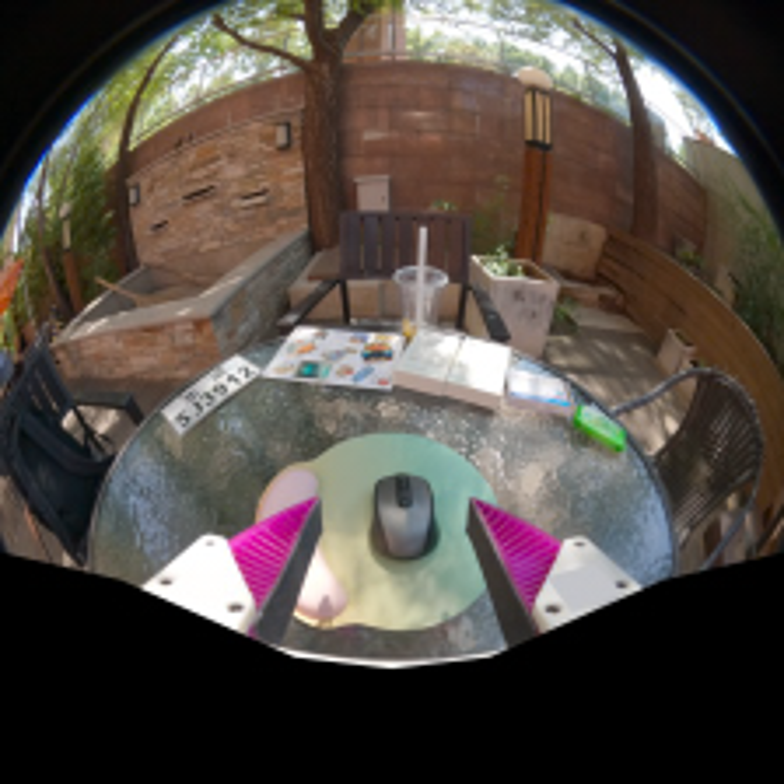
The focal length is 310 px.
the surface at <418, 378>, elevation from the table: 0.020 m.
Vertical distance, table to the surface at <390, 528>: 0.036 m.
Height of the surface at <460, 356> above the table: 0.027 m.
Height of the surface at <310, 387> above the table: 0.000 m.
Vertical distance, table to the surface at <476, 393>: 0.017 m.
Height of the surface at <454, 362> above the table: 0.027 m.
